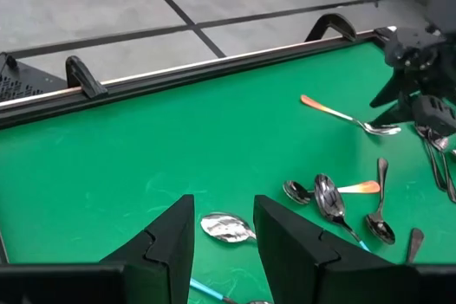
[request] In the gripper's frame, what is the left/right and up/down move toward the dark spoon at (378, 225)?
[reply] right 21.3 centimetres and down 14.2 centimetres
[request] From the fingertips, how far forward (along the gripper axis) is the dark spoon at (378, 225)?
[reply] 20.2 centimetres
